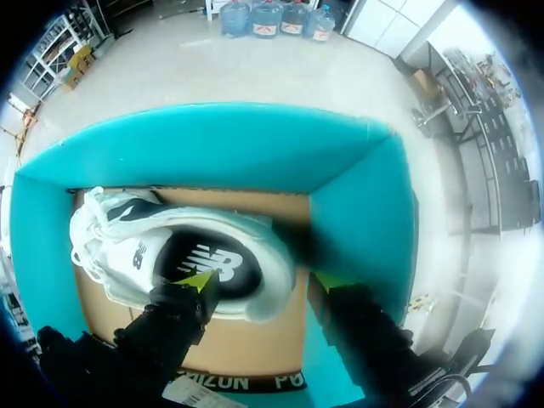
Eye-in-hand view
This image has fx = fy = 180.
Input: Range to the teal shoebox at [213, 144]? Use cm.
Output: About 9.1cm from the camera.
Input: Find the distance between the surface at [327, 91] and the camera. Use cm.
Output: Depth: 24.6cm.
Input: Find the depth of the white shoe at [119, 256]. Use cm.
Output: Estimated at 10.1cm.
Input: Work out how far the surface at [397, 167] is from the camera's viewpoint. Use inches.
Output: Roughly 2.7in.
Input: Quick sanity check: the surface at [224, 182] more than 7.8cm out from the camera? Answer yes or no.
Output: yes
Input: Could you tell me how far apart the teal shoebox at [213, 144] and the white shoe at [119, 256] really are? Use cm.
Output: About 11.3cm, straight-line.
